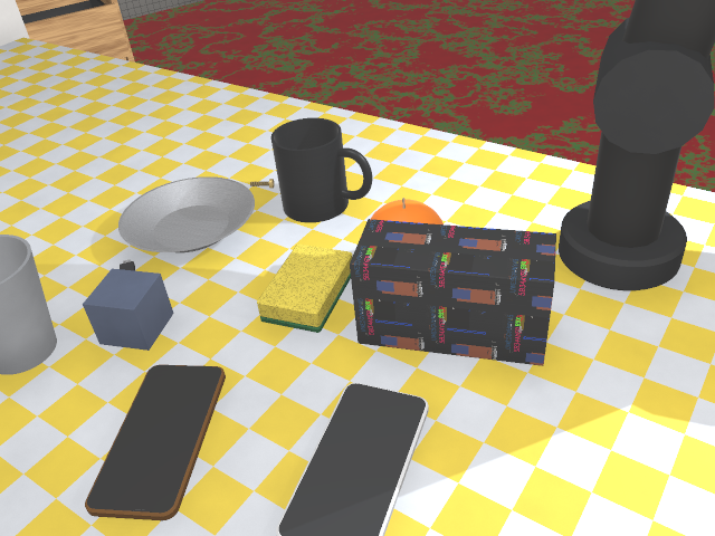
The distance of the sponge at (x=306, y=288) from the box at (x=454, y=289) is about 15cm.
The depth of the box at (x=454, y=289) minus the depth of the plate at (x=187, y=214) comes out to -25cm.
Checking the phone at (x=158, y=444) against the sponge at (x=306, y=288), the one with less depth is the phone.
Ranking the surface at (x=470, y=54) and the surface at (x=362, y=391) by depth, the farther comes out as the surface at (x=470, y=54).
